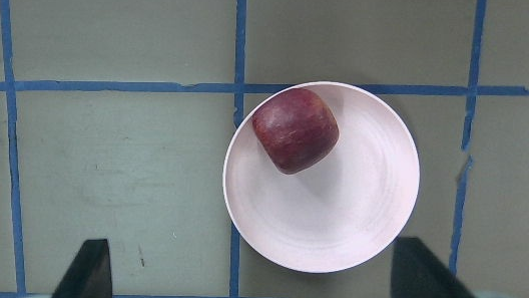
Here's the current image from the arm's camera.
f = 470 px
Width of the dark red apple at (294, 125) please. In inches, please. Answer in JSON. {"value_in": 2.6}
